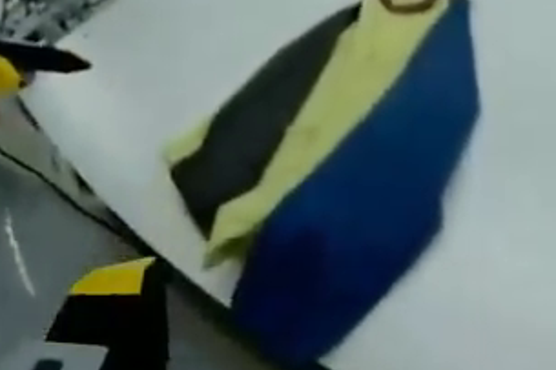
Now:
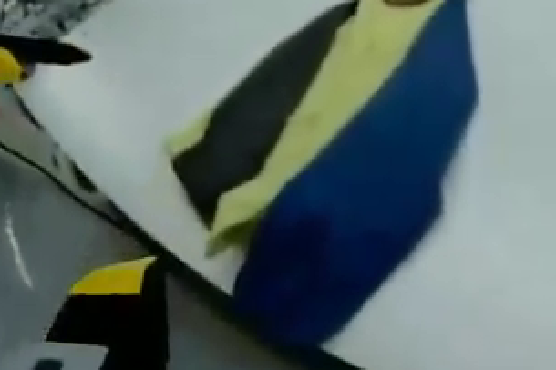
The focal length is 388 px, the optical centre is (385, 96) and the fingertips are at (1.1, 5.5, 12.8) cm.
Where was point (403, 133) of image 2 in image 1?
[404, 143]
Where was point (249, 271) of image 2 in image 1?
[247, 284]
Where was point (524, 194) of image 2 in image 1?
[525, 206]
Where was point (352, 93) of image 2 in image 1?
[353, 103]
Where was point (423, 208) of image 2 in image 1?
[423, 223]
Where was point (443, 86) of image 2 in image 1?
[445, 95]
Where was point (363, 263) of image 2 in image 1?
[362, 277]
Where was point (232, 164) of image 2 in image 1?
[231, 173]
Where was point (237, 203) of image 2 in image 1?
[235, 215]
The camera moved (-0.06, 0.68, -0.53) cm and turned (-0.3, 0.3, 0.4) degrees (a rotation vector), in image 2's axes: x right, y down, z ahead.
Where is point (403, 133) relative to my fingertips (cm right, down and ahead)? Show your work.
Match in image 1: (404, 143)
Lens distortion: small
Without the rotation = (404, 143) rotated by (0.3, -0.3, -0.4) degrees = (402, 141)
Disparity in y = 141 − 133 = 8 px, too small to triangulate
Depth by eye ≈ 30.2 cm
Right of the camera = (x − centre x) × depth ÷ focal length = (403 − 385) × 30.2 ÷ 388 = 1.4 cm
Down from the camera = (y − centre y) × depth ÷ focal length = (133 − 96) × 30.2 ÷ 388 = 2.9 cm
From the fingertips = (right, down, depth) − fingertips = (1.4, 2.9, 30.2) − (1.1, 5.5, 12.8) = (0.3, -2.6, 17.4) cm
Between the fingers? no
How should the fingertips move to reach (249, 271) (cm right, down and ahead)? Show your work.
Match in image 1: (247, 284)
Lens distortion: too large to triangulate
Depth by eye ≈ 23.8 cm
Right of the camera ≈ -9.4 cm
Down from the camera ≈ 12.1 cm
From the fingertips = (right, down, depth) − fingertips = (-9.4, 12.1, 23.8) − (1.1, 5.5, 12.8) = (-10.5, 6.6, 11.0) cm
Between the fingers? no
